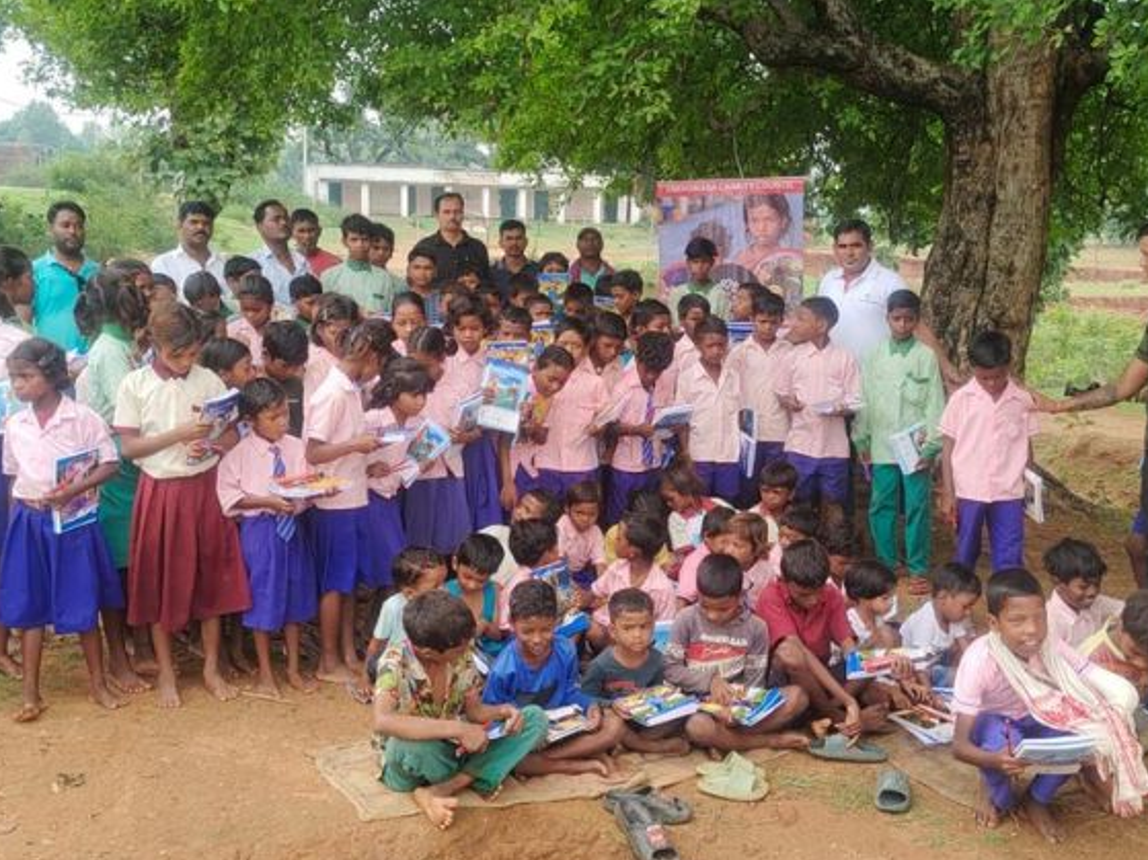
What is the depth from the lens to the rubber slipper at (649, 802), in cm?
447.9
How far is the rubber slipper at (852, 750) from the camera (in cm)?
492.6
